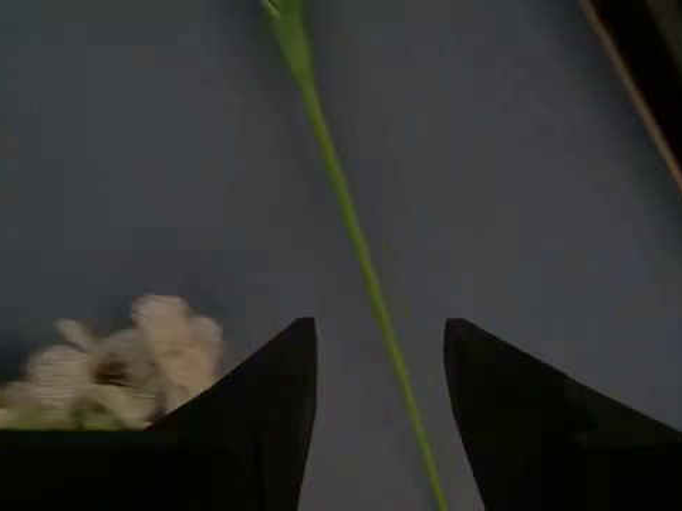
Depth check: is the spot at x=610, y=349 in front of the spot at x=19, y=131 from the camera's point of view?
Answer: No
distance from camera to the spot at x=486, y=105? (in centimetres) Leave out the unit.
Answer: 13.6
What distance is there between the spot at x=527, y=119 and the spot at x=382, y=412? (in centimetres) Leave out the unit.
Answer: 10.6
the depth at the thin green stem at x=355, y=234? (in centimetres) Leave out the unit.
Answer: 14.3
Give me the range from the camera to the spot at x=382, y=412. (in centimetres) Leave out the unit.
Answer: 16.1
Depth reading at the spot at x=17, y=151? (in centimetres) Leave out the unit.
Answer: 12.9
